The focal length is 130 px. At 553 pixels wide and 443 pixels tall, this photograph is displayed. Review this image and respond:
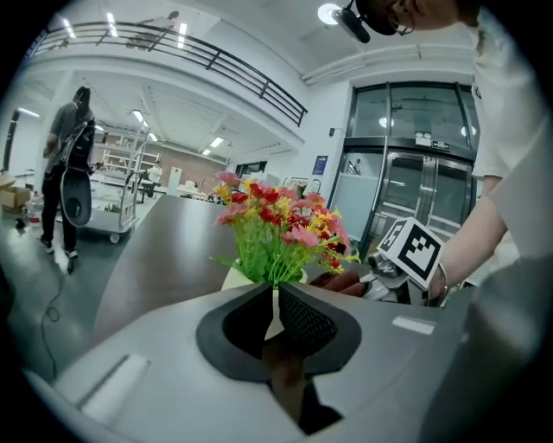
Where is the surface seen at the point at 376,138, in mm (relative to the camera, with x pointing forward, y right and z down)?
(2031, 2054, -1635)

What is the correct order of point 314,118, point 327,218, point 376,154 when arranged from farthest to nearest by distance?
point 314,118 → point 376,154 → point 327,218

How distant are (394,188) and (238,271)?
2.90 m

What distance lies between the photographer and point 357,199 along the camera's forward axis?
2409 millimetres

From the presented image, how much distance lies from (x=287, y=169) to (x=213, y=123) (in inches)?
99.03

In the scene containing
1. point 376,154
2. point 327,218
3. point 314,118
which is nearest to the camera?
point 327,218

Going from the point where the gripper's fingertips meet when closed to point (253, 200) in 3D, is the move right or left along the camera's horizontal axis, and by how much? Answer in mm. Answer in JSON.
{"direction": "left", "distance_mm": 29}

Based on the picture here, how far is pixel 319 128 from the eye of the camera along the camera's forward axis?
110.43 inches

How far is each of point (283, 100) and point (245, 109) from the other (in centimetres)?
130.4

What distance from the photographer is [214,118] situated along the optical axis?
2801mm

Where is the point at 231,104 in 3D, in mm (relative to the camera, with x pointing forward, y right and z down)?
(1909, -837, -2146)

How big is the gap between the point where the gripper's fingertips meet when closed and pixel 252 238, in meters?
0.05

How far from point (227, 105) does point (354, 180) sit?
2.93 m

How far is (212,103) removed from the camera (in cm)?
184.0

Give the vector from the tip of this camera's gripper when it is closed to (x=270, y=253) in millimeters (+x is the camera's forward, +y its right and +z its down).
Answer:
(33, -15, -14)

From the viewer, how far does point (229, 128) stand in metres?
3.33

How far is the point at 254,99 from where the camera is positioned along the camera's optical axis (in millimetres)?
2056

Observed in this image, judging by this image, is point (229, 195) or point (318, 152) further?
point (318, 152)

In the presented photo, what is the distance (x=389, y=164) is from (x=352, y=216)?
127.9 centimetres

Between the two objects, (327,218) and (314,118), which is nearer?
(327,218)

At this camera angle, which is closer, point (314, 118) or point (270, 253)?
point (270, 253)

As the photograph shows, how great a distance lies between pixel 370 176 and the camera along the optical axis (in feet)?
7.39

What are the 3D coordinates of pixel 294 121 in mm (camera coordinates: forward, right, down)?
(3071, 502, -2658)

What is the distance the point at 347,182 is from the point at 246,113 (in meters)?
2.55

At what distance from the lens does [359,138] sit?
2313 mm

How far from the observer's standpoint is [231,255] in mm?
337
